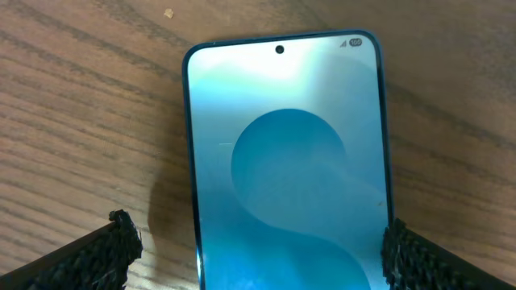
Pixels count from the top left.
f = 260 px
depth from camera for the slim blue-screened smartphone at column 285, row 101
The slim blue-screened smartphone has a depth from the camera of 9.8 centimeters.
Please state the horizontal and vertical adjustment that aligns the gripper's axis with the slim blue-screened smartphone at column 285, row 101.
The alignment correction needed for the slim blue-screened smartphone at column 285, row 101 in the gripper frame is 1.1 centimeters to the right and 4.3 centimeters up.
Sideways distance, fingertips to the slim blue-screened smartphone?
Laterally, the slim blue-screened smartphone lies away from the gripper tips by 1.1 centimeters to the right.
